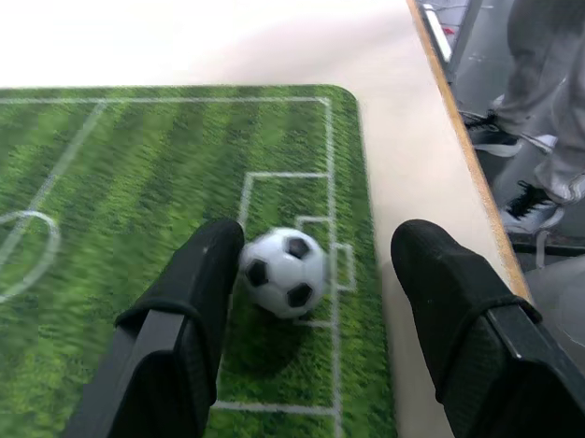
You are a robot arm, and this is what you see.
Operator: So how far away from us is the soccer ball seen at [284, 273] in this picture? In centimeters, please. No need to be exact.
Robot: Looks like 8cm.
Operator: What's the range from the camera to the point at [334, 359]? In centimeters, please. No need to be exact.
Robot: Roughly 9cm from the viewpoint.
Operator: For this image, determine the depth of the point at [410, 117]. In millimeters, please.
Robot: Its depth is about 153mm.
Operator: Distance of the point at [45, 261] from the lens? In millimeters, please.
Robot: About 112mm from the camera.
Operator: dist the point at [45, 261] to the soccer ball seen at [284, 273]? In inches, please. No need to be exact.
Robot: roughly 3in
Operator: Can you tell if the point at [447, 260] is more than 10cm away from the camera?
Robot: no
